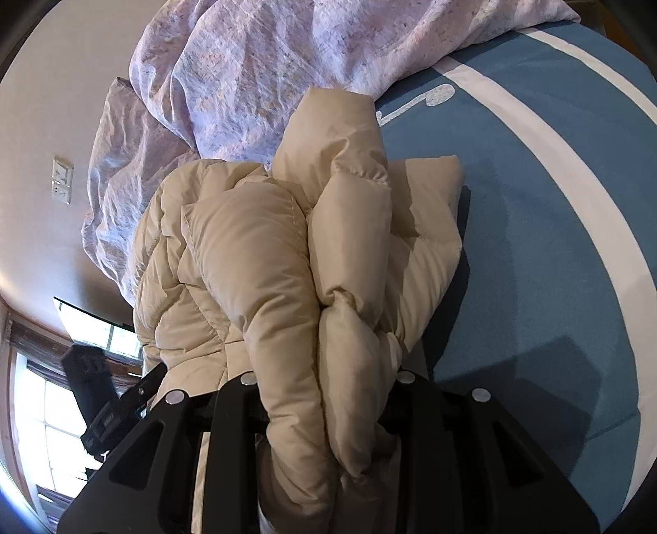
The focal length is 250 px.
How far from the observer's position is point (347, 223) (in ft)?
0.25

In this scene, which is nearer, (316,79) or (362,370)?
(362,370)

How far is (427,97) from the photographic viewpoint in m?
0.18

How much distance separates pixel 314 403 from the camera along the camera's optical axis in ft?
0.21

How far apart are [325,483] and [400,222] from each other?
0.328ft

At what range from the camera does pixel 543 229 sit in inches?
3.50

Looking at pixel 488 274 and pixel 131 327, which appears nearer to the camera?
pixel 488 274

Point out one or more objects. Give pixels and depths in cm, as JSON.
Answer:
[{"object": "blue bed sheet", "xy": [533, 230], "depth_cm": 9.3}, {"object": "cream puffer jacket", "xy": [263, 255], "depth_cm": 8.0}]

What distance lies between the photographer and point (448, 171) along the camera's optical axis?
0.354 feet

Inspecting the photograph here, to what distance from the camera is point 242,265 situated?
8.0 cm

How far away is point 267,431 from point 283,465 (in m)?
0.01

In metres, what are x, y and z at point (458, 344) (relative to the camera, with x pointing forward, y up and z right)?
(0.104, -0.035, 0.061)

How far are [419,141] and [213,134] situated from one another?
269 millimetres

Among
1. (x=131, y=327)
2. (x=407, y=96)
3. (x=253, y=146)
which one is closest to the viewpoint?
(x=407, y=96)

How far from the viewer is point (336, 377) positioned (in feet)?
0.21

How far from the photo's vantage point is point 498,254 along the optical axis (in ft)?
0.34

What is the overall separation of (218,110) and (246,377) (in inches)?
12.10

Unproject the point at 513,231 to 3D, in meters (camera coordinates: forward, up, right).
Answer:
(0.101, 0.019, 0.092)
